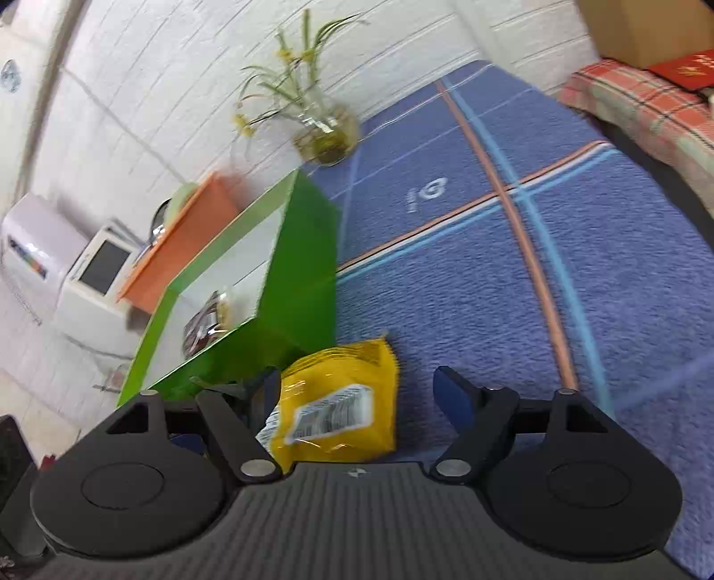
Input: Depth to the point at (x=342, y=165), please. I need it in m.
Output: The depth is 0.453 m.
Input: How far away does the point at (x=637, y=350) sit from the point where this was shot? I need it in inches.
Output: Estimated at 3.9 in.
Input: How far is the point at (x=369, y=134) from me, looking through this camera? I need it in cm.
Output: Close to 47.0 cm.
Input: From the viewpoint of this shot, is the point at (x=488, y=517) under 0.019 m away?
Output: No
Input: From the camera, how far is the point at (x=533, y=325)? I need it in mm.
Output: Its depth is about 142 mm.
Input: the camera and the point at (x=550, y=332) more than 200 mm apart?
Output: No
